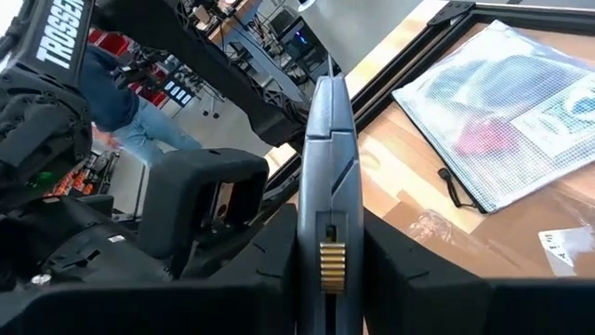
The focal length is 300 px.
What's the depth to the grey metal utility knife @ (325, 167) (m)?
It's 0.082 metres away.
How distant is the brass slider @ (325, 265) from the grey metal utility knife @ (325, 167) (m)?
Best guess: 0.025 metres.
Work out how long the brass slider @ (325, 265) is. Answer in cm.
Roughly 1.2 centimetres at its longest.
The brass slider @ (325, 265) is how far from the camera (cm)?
About 7.4 centimetres.
